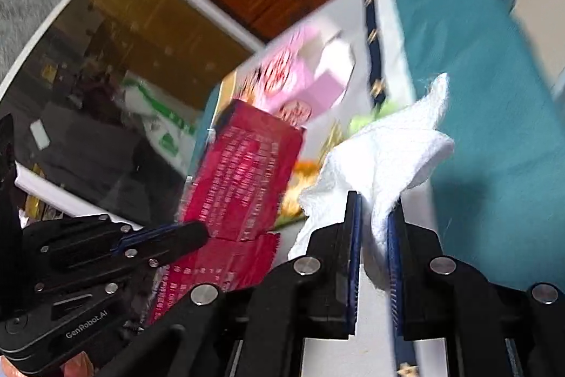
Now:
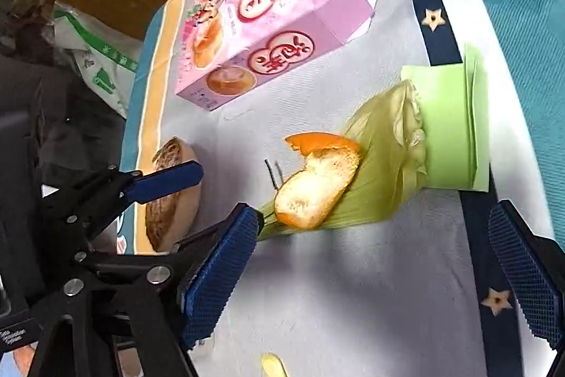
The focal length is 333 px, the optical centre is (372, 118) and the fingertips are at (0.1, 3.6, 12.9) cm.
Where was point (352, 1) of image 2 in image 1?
[328, 82]
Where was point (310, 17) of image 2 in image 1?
[303, 93]
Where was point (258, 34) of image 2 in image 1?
[274, 105]
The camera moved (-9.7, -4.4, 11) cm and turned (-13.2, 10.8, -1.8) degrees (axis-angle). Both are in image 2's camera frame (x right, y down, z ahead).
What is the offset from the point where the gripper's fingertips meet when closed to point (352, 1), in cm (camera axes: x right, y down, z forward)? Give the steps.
Match in image 1: (328, 82)
Lens distortion: small
Without the rotation = (328, 82) rotated by (13.2, -10.8, 1.8) degrees = (260, -6)
Shift in x = 260 - 352 = -92 px
Pixels from centre = 260 - 372 = -112 px
Depth = (focal length * move right - pixels from centre * move ahead) / shift = (333 * (-9.7) - (-112) * 11) / (-92) = (-3230.1 - (-1232)) / (-92) = -1998.1 / (-92) = 21.7 cm
Right of the camera ≈ -1.3 cm
Down from the camera ≈ -8.0 cm
Offset = (right, down, depth) - fingertips = (-1.3, -8.0, 21.7) - (0.1, 3.6, 12.9) = (-1.4, -11.6, 8.8) cm
Between the fingers? no
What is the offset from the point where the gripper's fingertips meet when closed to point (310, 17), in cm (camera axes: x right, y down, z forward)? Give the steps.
Match in image 1: (303, 93)
Lens distortion: small
Without the rotation = (303, 93) rotated by (13.2, -10.8, 1.8) degrees = (231, 5)
Shift in x = 231 - 310 = -79 px
Pixels from centre = 231 - 372 = -141 px
Depth = (focal length * move right - pixels from centre * move ahead) / shift = (333 * (-9.7) - (-141) * 11) / (-79) = (-3230.1 - (-1551)) / (-79) = -1679.1 / (-79) = 21.3 cm
Right of the camera ≈ -4.1 cm
Down from the camera ≈ -6.8 cm
Offset = (right, down, depth) - fingertips = (-4.1, -6.8, 21.3) - (0.1, 3.6, 12.9) = (-4.2, -10.4, 8.4) cm
Between the fingers? no
